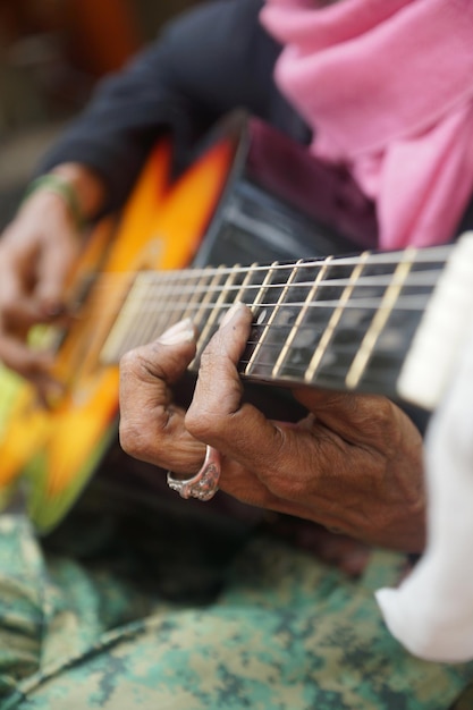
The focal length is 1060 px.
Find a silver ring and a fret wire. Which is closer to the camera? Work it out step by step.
Silver ring: at (200, 479), depth ≈ 42.9 cm
Fret wire: at (379, 321), depth ≈ 34.6 cm
Depths: 34.6 < 42.9
Answer: fret wire
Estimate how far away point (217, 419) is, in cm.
40.0
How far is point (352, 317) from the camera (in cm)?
35.9
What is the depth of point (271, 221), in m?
0.539
